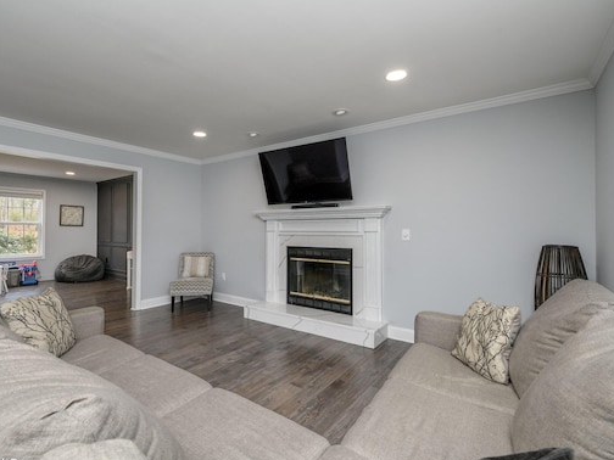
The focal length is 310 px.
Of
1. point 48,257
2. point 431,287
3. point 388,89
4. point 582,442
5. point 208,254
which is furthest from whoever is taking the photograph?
point 48,257

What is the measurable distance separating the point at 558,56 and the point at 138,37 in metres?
2.88

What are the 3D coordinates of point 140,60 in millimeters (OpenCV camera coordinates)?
(-1226, -1245, 2175)

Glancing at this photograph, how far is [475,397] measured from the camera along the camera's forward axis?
1.55 m

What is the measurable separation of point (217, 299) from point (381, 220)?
3.10 metres

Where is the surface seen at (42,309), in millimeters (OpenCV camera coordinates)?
(-1599, 479, 1751)

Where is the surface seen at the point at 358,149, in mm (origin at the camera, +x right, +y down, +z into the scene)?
(603, -980, 3779)

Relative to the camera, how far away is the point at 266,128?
3.74m

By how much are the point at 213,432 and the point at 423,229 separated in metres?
2.85

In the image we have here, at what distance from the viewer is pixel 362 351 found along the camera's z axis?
316cm

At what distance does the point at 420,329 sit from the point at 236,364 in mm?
1601

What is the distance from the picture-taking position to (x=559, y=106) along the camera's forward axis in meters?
2.80

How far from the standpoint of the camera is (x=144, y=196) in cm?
456

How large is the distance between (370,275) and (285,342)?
1234 mm

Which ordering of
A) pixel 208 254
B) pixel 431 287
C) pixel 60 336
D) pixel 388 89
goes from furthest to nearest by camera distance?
pixel 208 254
pixel 431 287
pixel 388 89
pixel 60 336

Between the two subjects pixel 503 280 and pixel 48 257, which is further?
pixel 48 257

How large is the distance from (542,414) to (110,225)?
8382 millimetres

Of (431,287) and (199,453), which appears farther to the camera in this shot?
(431,287)

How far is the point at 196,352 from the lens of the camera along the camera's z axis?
118 inches

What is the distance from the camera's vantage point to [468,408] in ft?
4.79

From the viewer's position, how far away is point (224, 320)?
4.05 metres

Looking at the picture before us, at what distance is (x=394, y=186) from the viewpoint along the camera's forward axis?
3.57 meters

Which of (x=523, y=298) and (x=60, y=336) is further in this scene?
(x=523, y=298)
